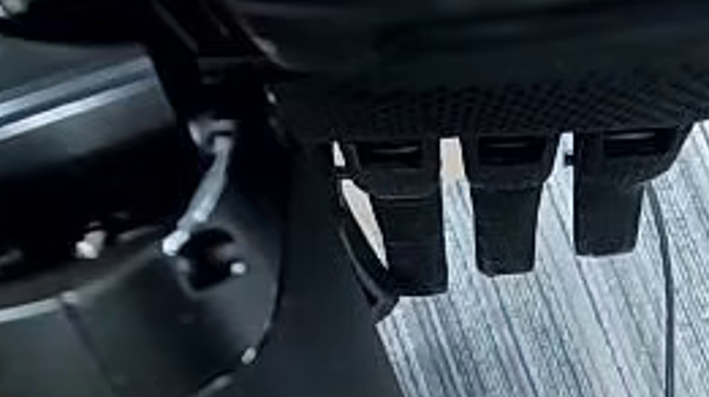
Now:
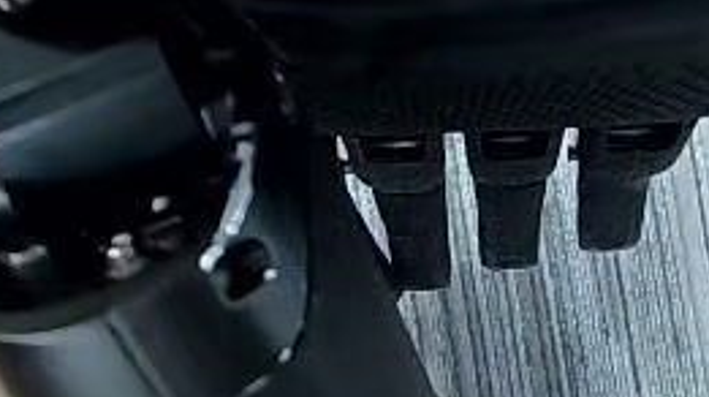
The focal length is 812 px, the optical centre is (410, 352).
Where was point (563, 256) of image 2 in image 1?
[467, 351]
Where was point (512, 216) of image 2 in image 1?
on the gripper
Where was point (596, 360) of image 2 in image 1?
out of view
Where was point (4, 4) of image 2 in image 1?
on the gripper
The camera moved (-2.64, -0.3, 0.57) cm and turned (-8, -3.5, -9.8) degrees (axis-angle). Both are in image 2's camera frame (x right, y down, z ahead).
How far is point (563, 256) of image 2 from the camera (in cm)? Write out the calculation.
Match in image 1: (467, 351)
Lens distortion: small
With the camera's turn undone = (467, 351) rotated by (8, 3.5, 9.8) degrees = (527, 251)
Disparity in x = 527 - 563 = -36 px
Pixels from centre = 527 - 410 = 117 px
Depth = (focal length × move right - pixels from centre × move ahead) / disparity = (812 × (-2.64) - 117 × 0.57) / (-36) = (-2143.68 - 66.69) / (-36) = -2210.37 / (-36) = 61.4 cm
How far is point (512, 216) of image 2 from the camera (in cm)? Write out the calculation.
Match in image 1: it moves with the camera, so can't triangulate
Depth by eye ≈ 16.0 cm
